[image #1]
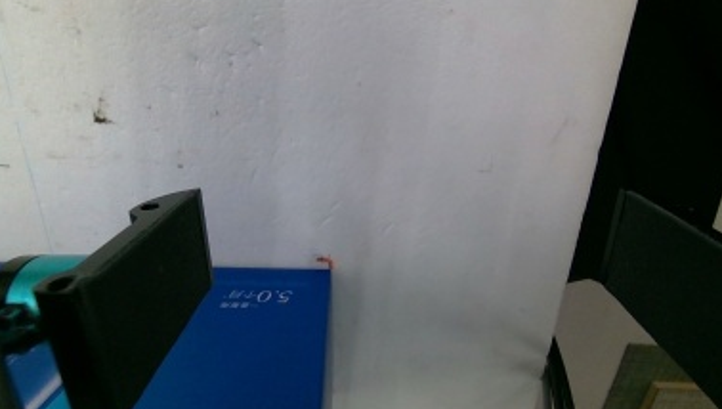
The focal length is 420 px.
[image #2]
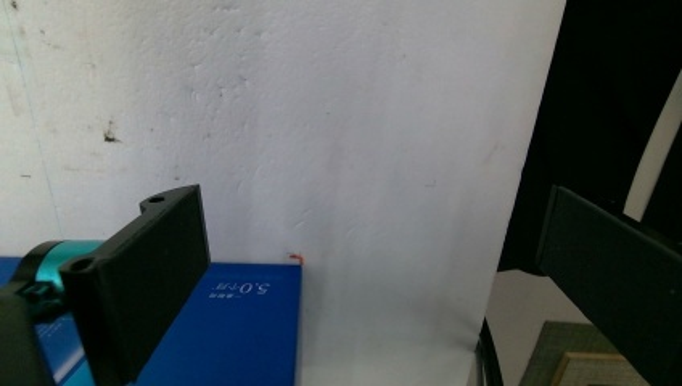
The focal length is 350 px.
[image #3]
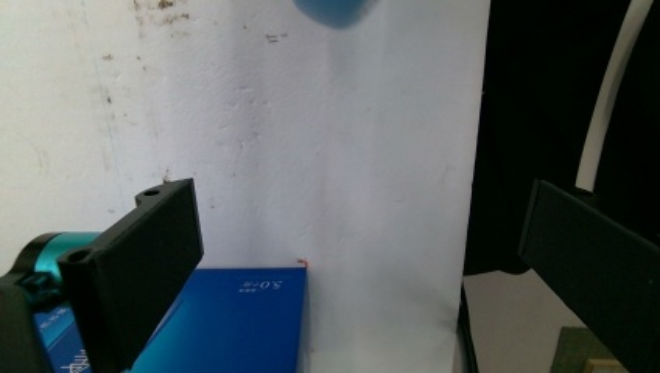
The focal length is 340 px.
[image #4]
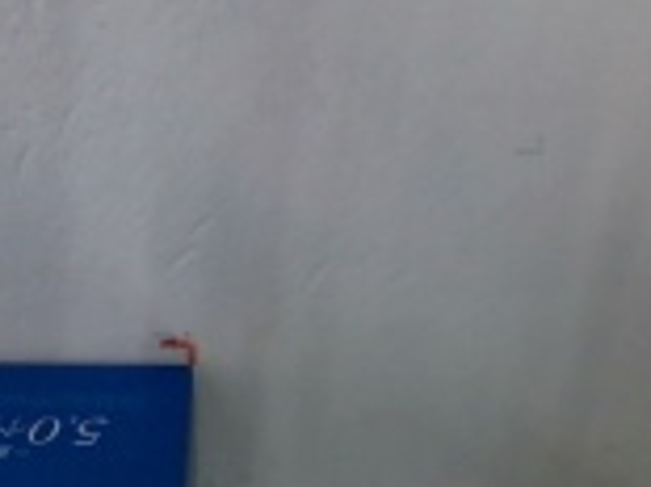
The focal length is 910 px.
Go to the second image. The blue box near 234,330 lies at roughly 0.179 metres from the camera.
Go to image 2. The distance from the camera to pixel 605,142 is 0.270 metres.
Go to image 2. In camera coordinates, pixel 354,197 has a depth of 0.226 metres.
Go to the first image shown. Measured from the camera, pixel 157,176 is 0.215 metres away.
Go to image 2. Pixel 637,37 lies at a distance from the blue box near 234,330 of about 0.323 metres.
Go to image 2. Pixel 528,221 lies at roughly 0.293 metres from the camera.
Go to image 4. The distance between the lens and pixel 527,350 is 0.248 metres.
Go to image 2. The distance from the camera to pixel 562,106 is 0.257 metres.
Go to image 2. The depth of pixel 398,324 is 0.264 metres.
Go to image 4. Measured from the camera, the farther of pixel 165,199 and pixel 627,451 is pixel 627,451.
